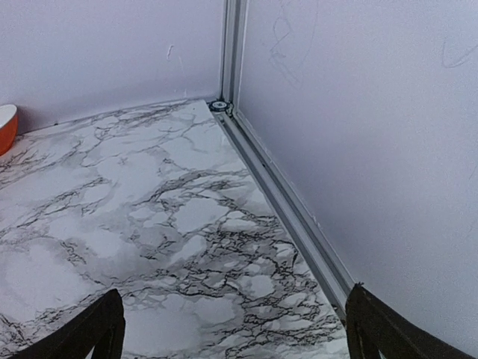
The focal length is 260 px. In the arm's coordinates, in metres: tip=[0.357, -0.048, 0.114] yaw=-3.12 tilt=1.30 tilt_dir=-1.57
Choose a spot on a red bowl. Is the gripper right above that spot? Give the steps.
Red bowl: at (10, 134)
Going straight down, the gripper lands at: (224, 351)
Error right in the picture ~ -0.355 m
Error up in the picture ~ 0.244 m
Picture right, in the arm's axes = (cos(yaw), sin(yaw)) = (cos(-3.12), sin(-3.12)) = (-1.000, -0.022)
Picture up, in the arm's axes = (-sin(yaw), cos(yaw)) = (0.022, -1.000)
Move = error right * picture right + error up * picture up = -0.355 * (-1.000, -0.022) + 0.244 * (0.022, -1.000) = (0.360, -0.236) m
New position = tip + move = (0.357, -0.048) + (0.360, -0.236) = (0.717, -0.284) m
Length of the move = sqrt(0.360**2 + (-0.236)**2) = 0.430 m
Lined up (within 0.02 m)? 0.430 >= 0.02, so no
